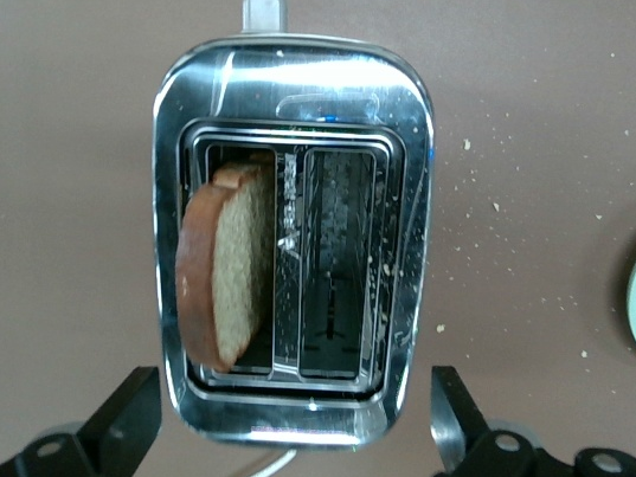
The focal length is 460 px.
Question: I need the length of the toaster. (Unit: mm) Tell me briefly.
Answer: 240 millimeters or so.

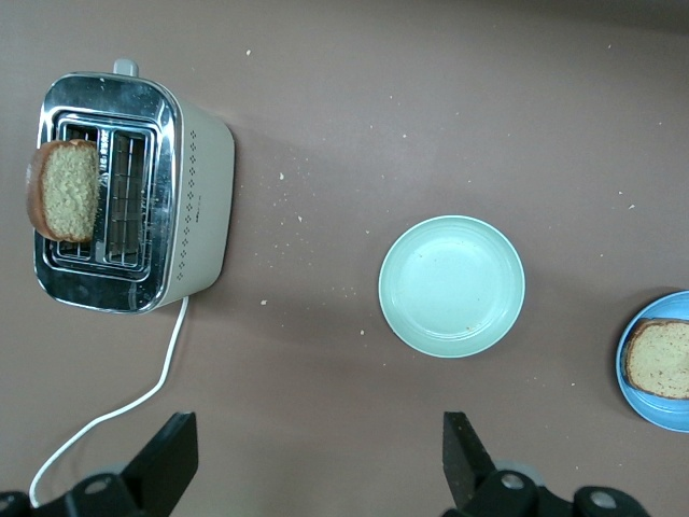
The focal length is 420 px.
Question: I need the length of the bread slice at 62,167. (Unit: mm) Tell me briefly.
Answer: 98 millimeters or so.

